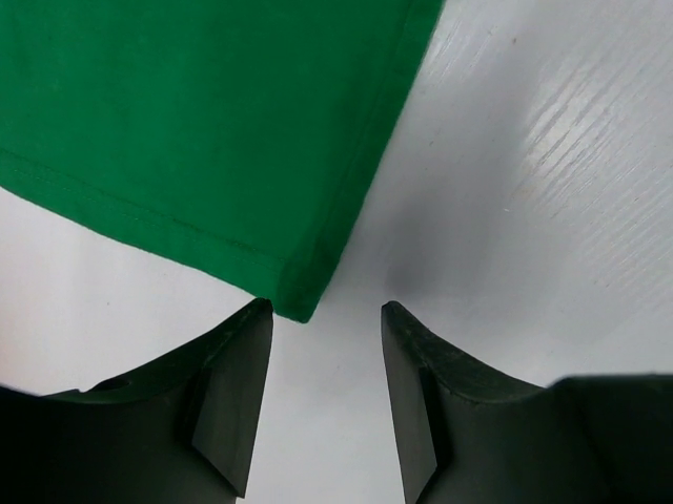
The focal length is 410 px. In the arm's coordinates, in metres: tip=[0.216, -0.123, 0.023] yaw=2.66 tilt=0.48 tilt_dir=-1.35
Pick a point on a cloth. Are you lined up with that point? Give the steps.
Cloth: pixel (211, 133)
Spot straight below the gripper: (334, 283)
Error right in the image ≈ -0.043 m
Error up in the image ≈ 0.056 m
Image right, in the arm's axes = (cos(yaw), sin(yaw)) = (cos(2.66), sin(2.66)) = (-0.886, 0.463)
Image up, in the arm's axes = (-sin(yaw), cos(yaw)) = (-0.463, -0.886)
Move = error right * image right + error up * image up = -0.043 * (-0.886, 0.463) + 0.056 * (-0.463, -0.886) = (0.012, -0.070) m
New position = tip + move = (0.216, -0.123) + (0.012, -0.070) = (0.228, -0.193) m
Distance to move = sqrt(0.012^2 + (-0.070)^2) = 0.071 m
Lined up (within 0.02 m)? 0.071 >= 0.02, so no
